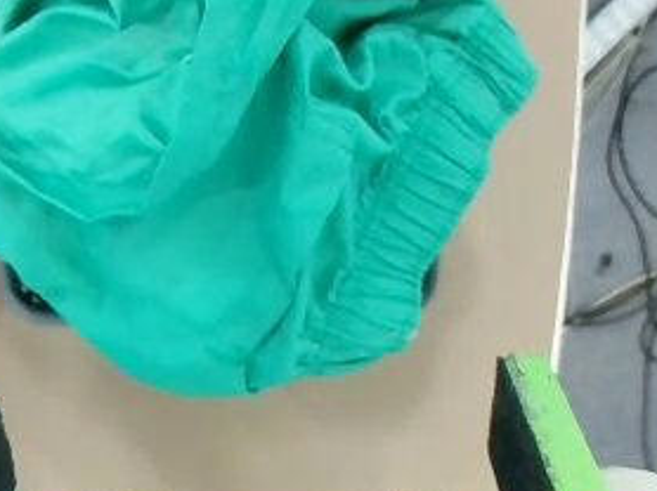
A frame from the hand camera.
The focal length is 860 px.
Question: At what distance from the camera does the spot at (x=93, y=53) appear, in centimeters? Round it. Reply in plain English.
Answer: It's about 31 cm away.

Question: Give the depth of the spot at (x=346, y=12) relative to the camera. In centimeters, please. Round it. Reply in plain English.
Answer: About 32 cm.

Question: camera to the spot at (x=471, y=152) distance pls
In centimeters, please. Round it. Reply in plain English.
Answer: About 35 cm.

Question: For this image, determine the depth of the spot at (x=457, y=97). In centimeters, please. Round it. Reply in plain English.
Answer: 36 cm from the camera.

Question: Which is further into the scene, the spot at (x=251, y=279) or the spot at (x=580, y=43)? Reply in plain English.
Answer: My answer is the spot at (x=580, y=43).

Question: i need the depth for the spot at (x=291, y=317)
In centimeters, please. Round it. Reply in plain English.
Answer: Somewhere near 34 cm.

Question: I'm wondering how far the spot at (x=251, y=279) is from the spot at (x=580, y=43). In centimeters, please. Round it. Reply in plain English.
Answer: Around 30 cm, point to point.

